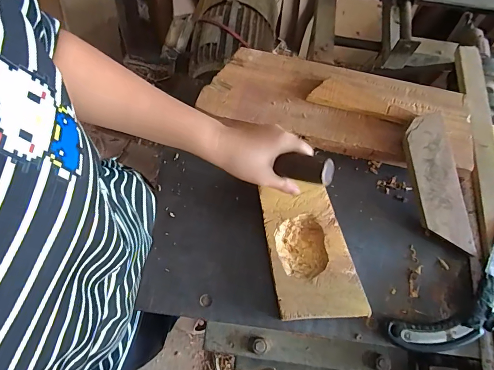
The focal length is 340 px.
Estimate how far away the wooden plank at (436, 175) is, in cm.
51.4
